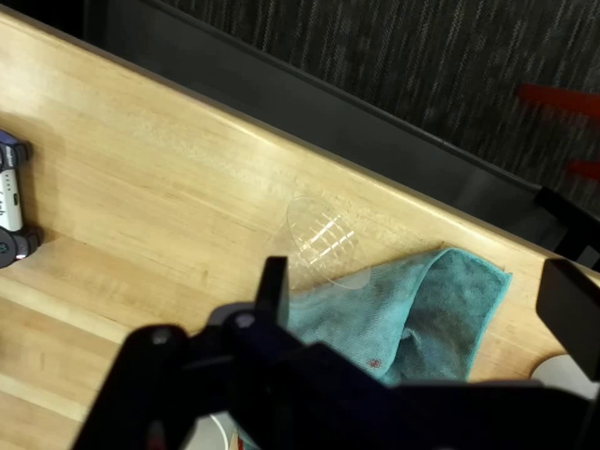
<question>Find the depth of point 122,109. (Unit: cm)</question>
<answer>43.8 cm</answer>
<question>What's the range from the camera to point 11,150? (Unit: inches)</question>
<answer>17.0 in</answer>
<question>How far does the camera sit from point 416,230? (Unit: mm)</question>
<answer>434 mm</answer>
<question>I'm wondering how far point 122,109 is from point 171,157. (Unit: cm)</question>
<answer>6.1 cm</answer>
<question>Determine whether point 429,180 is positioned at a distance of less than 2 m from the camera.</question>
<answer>yes</answer>
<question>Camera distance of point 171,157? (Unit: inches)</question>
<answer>17.6 in</answer>
